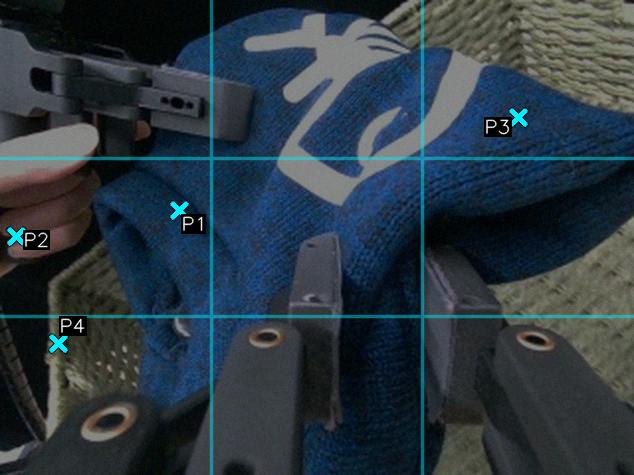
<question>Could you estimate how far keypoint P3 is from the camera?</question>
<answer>86 millimeters.</answer>
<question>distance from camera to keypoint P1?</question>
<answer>193 millimeters.</answer>
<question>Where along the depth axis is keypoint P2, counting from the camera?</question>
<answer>216 millimeters.</answer>
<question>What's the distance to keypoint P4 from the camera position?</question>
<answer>234 millimeters.</answer>
